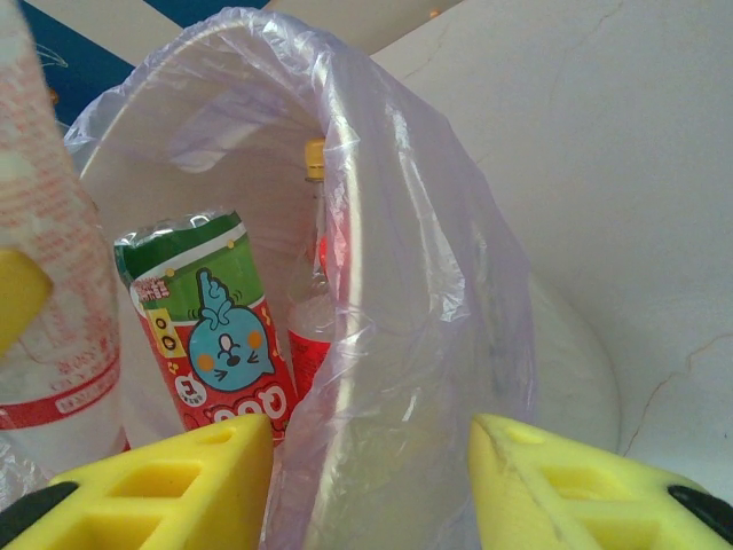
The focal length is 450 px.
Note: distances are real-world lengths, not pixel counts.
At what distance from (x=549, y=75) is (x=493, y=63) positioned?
7.0cm

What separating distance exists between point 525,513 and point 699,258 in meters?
0.319

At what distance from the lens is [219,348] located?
156 mm

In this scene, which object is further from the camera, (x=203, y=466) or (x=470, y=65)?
(x=470, y=65)

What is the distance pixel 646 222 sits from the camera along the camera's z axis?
329 mm

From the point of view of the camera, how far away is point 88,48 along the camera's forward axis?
2.102 feet

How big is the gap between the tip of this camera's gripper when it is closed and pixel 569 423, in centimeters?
28.2

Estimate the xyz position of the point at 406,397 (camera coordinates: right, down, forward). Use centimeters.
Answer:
(0.8, 2.2, 8.2)

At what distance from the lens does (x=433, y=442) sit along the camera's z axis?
8.4 cm

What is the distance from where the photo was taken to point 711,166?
0.312 m

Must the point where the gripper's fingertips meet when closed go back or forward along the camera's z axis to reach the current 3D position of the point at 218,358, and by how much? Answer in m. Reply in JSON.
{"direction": "forward", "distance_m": 0.063}

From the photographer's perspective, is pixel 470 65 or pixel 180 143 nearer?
pixel 180 143

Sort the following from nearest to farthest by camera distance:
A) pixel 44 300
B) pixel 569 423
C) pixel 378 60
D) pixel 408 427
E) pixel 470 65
pixel 408 427 → pixel 44 300 → pixel 569 423 → pixel 470 65 → pixel 378 60

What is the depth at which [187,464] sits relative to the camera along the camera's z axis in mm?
71

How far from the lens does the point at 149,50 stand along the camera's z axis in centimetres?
64.0

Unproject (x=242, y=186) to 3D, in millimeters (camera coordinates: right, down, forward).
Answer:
(-75, -54, 275)

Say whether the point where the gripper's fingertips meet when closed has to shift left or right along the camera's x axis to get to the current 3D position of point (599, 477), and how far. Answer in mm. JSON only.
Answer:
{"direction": "right", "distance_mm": 35}

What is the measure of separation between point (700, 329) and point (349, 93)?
302 mm

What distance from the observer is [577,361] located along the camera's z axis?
1.091ft

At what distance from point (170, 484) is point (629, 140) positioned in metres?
0.396

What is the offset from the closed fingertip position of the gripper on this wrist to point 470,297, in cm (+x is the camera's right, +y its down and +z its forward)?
(2.1, -2.9, 0.1)

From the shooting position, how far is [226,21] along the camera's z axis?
168 millimetres

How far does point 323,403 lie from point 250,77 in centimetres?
17.1

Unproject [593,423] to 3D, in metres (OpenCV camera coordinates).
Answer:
(0.161, 0.104, 0.314)

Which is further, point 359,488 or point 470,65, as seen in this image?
point 470,65

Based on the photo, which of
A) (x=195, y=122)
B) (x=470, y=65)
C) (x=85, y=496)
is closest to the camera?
(x=85, y=496)

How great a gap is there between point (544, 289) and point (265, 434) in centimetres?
32.3
